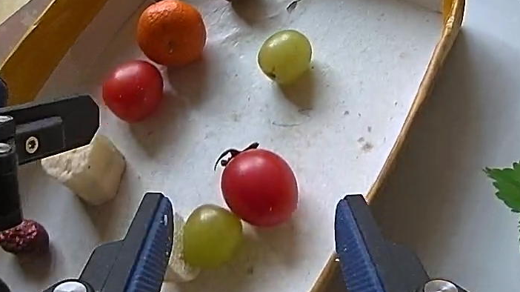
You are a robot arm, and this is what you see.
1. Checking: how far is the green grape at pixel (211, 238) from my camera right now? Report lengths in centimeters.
It's 17cm away.
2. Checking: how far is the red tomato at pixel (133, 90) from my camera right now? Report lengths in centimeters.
It's 22cm away.
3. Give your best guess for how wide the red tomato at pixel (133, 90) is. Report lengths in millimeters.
It's about 31mm across.
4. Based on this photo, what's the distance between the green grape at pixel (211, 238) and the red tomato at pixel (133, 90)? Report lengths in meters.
Around 0.09m, point to point.
